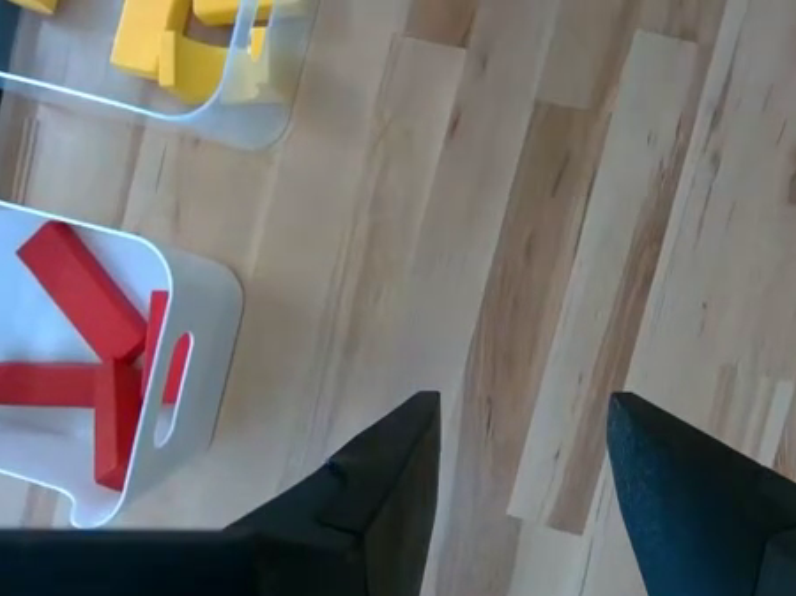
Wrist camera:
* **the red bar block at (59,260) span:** 4 inches
